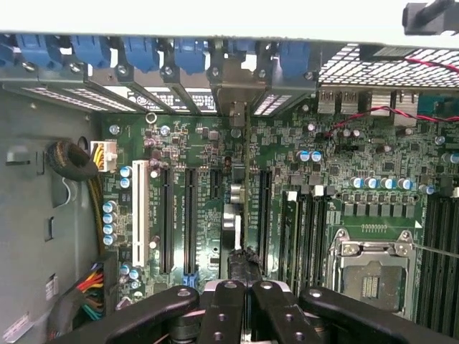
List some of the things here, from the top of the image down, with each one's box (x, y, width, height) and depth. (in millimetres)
1. blue plastic latch: [16, 34, 46, 36], 126 mm
2. blue plastic latch: [71, 35, 40, 34], 127 mm
3. blue plastic latch: [123, 37, 36, 36], 126 mm
4. blue plastic latch: [174, 39, 31, 36], 125 mm
5. blue plastic latch: [279, 42, 31, 37], 122 mm
6. green motherboard: [103, 108, 356, 210], 271 mm
7. white power connector: [90, 141, 28, 32], 245 mm
8. blue capacitor: [297, 150, 14, 12], 260 mm
9. blue capacitor: [311, 151, 11, 12], 258 mm
10. white PCI slot: [132, 161, 17, 106], 255 mm
11. black PCI slot: [184, 168, 14, 106], 269 mm
12. black PCI slot: [158, 169, 16, 105], 270 mm
13. black RAM slot: [209, 169, 14, 30], 265 mm
14. black RAM slot: [257, 171, 16, 101], 264 mm
15. black PCI slot: [417, 196, 42, 143], 279 mm
16. blue capacitor: [103, 224, 10, 11], 263 mm
17. blue capacitor: [103, 234, 14, 12], 264 mm
18. colorful wire bundle: [77, 264, 26, 57], 240 mm
19. blue plastic latch: [183, 272, 16, 17], 267 mm

